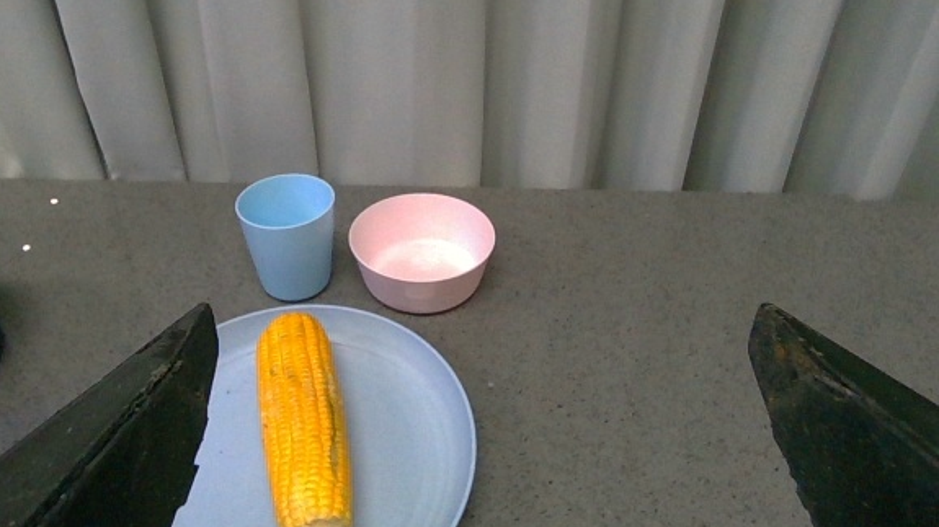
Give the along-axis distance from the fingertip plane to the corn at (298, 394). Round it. Roughly 19 centimetres ahead of the tips.
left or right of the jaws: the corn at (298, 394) Should be left.
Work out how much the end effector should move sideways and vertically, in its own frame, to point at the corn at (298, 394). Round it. You'd move 8 centimetres left and 24 centimetres down.
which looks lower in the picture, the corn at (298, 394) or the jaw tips The corn at (298, 394) is lower in the picture.
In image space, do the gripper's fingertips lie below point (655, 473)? No.
